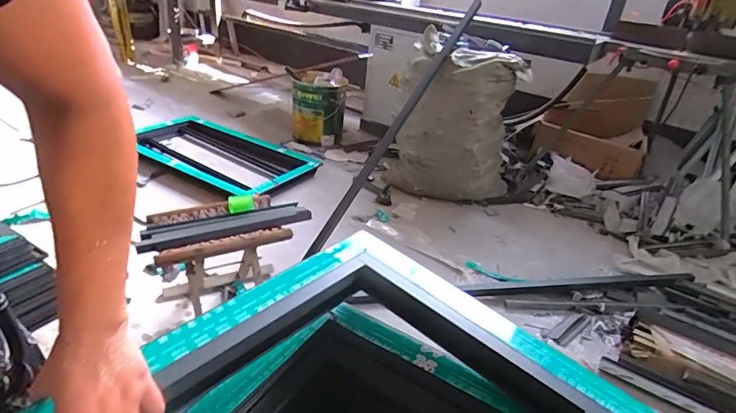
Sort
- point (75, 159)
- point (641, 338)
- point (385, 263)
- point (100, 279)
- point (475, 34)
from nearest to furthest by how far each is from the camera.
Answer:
point (75, 159) < point (100, 279) < point (385, 263) < point (641, 338) < point (475, 34)

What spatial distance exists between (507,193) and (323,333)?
1531 millimetres

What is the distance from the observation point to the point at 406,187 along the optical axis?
2.004 metres

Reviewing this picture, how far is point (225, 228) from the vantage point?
44.89 inches

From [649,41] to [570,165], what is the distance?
2.194 feet

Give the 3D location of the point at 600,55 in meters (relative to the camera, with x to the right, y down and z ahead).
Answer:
(0.980, -0.638, 1.878)

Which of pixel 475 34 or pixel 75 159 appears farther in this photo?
pixel 475 34

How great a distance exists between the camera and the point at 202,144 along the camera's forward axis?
2.268 metres

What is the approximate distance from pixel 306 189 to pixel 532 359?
1.469 metres

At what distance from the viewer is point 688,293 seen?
1461mm

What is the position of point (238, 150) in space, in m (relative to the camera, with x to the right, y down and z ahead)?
(-0.637, -0.273, 2.186)

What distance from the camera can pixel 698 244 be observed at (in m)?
1.766

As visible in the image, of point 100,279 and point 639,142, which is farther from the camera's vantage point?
point 639,142

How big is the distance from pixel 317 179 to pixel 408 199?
1.426ft

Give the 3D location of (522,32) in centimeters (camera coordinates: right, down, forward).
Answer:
(66.2, -74.5, 191.1)

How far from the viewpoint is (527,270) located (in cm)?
151.1

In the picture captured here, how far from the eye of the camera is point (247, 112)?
9.172 ft

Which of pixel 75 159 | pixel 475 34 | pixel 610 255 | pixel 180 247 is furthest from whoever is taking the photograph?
pixel 475 34

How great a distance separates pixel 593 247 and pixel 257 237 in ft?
4.250

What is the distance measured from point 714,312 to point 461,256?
789mm

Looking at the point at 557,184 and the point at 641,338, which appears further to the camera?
the point at 557,184

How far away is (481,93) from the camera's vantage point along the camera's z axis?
1.698 meters

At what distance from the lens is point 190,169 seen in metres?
1.848
